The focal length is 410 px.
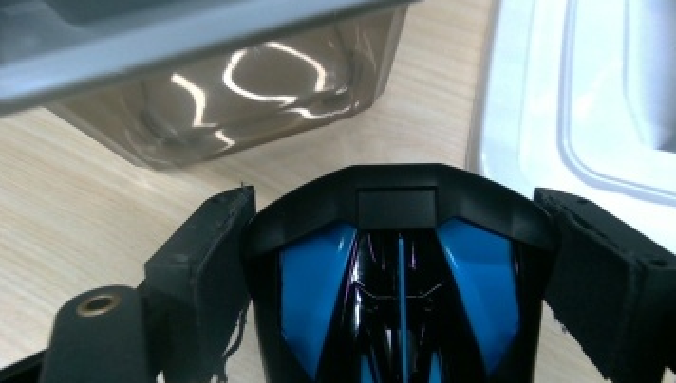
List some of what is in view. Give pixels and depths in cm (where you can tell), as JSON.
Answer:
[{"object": "clear brown bin", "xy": [242, 82]}, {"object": "white lid", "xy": [621, 101], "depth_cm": 17.9}]

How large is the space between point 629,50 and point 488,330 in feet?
0.608

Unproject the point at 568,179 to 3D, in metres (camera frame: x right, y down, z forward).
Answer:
(0.097, -0.005, 0.168)

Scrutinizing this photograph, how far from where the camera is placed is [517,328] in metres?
0.077

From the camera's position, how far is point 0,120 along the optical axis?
0.200m

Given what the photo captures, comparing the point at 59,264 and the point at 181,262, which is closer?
the point at 181,262

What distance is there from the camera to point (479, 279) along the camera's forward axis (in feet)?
0.255

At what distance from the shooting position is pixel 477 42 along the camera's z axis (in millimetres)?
206

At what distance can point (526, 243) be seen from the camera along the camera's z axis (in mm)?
77

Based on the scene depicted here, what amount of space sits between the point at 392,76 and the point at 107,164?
0.137m

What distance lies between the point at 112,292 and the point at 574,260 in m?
0.080

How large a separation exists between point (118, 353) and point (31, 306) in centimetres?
14.6

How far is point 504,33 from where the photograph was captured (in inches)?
7.72

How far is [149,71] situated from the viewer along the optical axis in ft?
0.241

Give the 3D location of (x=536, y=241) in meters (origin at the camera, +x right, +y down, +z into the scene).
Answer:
(0.038, 0.010, 0.077)

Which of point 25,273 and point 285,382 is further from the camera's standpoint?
point 25,273

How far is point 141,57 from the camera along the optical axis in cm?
7.2

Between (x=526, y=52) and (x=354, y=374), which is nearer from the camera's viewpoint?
(x=354, y=374)
